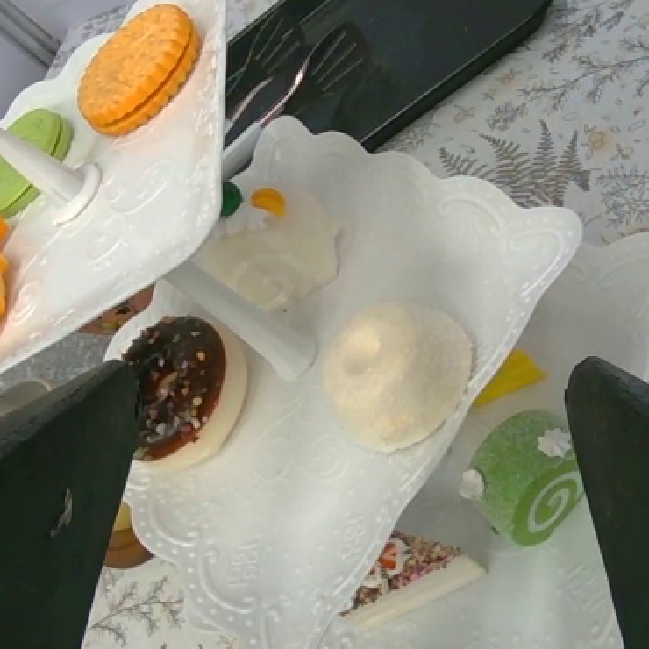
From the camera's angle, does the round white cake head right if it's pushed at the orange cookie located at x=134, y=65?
no
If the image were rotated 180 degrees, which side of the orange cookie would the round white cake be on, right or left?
left
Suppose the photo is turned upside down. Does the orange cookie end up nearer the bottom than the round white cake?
yes
